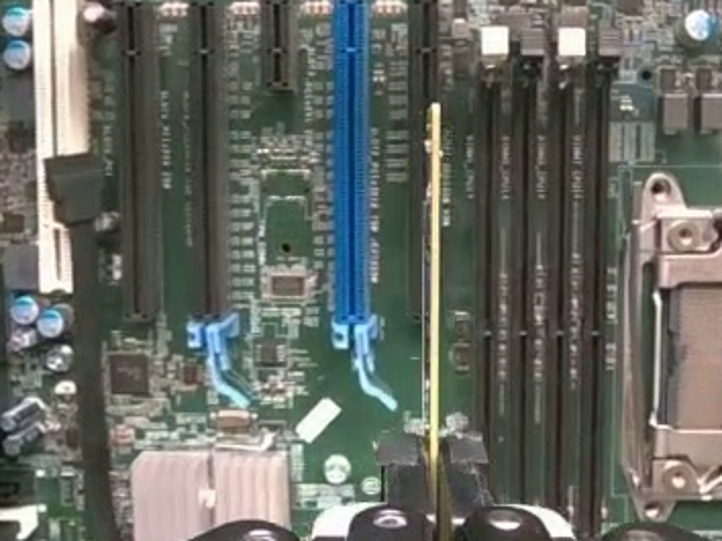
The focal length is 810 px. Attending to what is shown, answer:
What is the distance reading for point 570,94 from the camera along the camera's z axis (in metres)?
0.220

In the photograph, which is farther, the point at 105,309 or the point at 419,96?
the point at 105,309

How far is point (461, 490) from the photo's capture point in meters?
0.130

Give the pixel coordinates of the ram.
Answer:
(435, 278)

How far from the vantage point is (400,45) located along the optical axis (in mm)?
225

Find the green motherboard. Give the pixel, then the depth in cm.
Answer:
[276,321], 23.9 cm

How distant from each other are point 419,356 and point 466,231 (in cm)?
3.9

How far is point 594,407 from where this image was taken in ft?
0.766

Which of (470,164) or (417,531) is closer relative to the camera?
(417,531)

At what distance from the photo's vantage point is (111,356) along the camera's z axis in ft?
0.799

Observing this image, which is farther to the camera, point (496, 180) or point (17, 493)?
point (17, 493)

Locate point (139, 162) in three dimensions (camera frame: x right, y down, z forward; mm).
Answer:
(-63, -31, 229)

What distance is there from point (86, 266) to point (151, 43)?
6.5cm

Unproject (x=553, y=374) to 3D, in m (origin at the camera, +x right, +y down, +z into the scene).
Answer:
(0.056, 0.030, 0.232)

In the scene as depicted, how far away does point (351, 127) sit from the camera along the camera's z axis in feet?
0.735

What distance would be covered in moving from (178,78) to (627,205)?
134 mm

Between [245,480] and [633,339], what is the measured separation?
4.68 inches

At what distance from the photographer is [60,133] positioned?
0.723ft

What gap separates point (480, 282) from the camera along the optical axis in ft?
0.758
